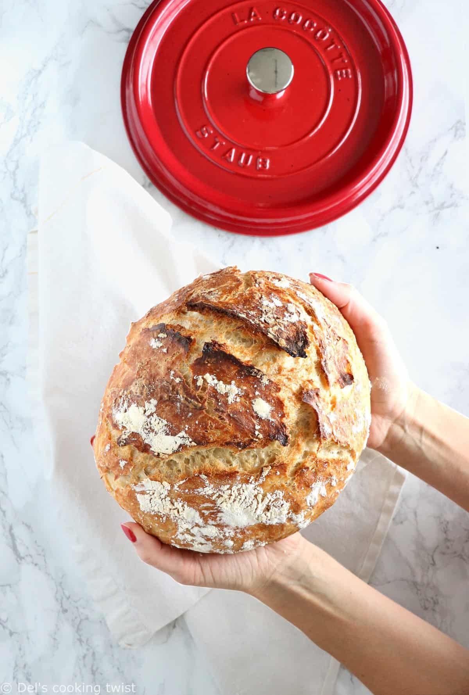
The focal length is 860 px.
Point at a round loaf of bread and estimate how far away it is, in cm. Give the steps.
Pixel: (233, 413)
Edges: (147, 532), (320, 294)
Size in pixels = sqrt((320 - 147)**2 + (532 - 294)**2) = 294 px
Actual size ~ 22.0 cm
Depth = focal length * actual size / size in pixels = 860 * 22.0 / 294 = 64.4 cm
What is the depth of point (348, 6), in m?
0.886
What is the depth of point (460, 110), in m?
0.889
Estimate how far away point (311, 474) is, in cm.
64.6
